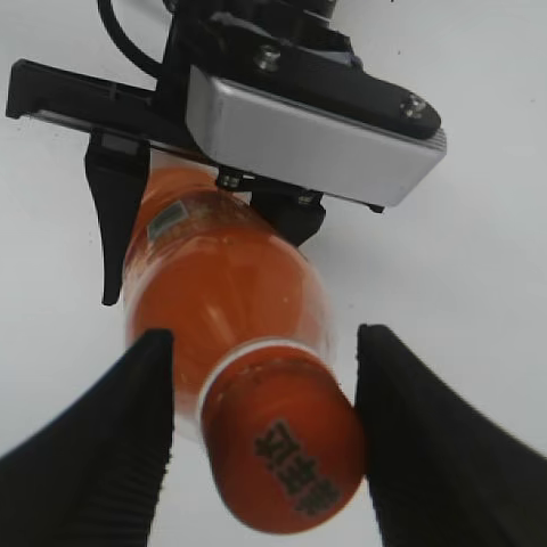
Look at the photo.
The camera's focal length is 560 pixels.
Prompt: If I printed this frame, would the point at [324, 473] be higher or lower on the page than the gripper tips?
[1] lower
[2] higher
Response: 1

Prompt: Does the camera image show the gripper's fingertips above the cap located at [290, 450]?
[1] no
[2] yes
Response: 2

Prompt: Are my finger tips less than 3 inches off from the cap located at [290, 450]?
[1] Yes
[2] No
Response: 1

